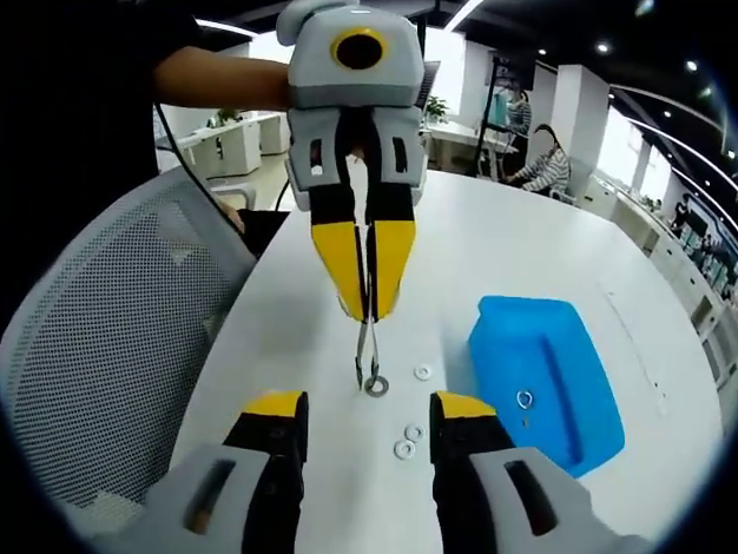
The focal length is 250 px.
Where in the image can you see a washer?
(377, 386)

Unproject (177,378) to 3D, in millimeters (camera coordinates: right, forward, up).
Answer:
(-189, 175, -99)

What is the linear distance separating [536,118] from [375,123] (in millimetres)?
4637

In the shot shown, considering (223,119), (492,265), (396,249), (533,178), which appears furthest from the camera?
(223,119)

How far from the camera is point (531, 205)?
21.98 inches

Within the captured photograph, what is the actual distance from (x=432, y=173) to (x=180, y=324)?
665 millimetres

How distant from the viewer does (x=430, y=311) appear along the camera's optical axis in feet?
0.84

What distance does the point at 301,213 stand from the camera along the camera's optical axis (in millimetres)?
409

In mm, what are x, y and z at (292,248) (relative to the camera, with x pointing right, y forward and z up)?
(-104, 329, 40)

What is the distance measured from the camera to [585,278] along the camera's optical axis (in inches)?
12.83

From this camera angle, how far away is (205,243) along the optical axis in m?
0.24

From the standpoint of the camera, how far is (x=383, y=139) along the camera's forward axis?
0.13m

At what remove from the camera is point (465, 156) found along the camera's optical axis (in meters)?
2.44

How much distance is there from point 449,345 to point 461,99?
14.082 ft

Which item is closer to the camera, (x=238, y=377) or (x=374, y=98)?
(x=374, y=98)

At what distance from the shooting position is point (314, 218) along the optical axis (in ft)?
0.37

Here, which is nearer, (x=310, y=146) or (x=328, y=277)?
(x=310, y=146)

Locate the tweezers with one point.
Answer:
(366, 342)

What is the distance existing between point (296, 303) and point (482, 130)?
187.4 centimetres
